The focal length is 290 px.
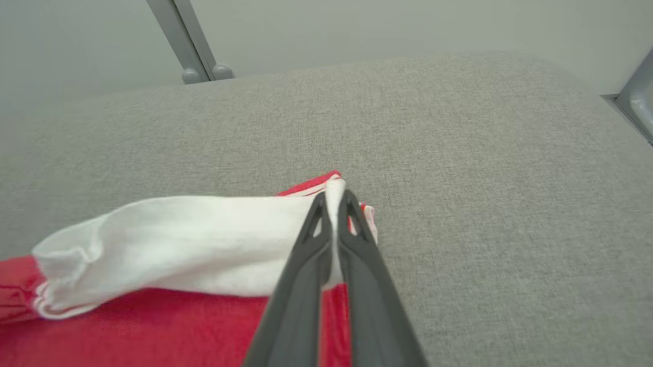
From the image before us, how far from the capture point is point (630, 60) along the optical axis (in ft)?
1.998

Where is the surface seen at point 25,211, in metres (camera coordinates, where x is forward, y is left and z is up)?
(0.211, 0.235, -0.022)

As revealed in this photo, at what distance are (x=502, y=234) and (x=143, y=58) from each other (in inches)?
27.86

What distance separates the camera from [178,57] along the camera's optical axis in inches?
23.21

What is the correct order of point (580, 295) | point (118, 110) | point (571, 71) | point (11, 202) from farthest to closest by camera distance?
point (571, 71), point (118, 110), point (11, 202), point (580, 295)

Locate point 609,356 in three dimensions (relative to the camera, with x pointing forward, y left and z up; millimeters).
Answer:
(134, -138, -85)

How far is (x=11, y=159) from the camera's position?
0.256 m

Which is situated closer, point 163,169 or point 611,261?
point 611,261

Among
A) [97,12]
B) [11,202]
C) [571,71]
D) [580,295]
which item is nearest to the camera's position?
[580,295]

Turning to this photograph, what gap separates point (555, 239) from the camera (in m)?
0.172

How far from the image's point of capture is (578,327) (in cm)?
14.3

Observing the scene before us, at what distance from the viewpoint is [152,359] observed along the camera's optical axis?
0.461ft

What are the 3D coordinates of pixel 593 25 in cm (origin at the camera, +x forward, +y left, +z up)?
(54.9, -53.9, 31.9)

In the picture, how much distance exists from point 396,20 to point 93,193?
1.808 ft

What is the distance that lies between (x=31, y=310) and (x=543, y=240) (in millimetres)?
292

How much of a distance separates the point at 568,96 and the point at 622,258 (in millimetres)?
169

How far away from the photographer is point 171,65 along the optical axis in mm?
600

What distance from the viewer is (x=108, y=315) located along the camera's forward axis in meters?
0.152

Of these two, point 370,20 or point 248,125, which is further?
point 370,20

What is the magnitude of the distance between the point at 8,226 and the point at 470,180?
34.5 cm

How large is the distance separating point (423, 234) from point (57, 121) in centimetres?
38.4

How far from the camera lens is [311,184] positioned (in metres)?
0.200

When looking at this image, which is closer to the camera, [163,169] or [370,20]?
[163,169]
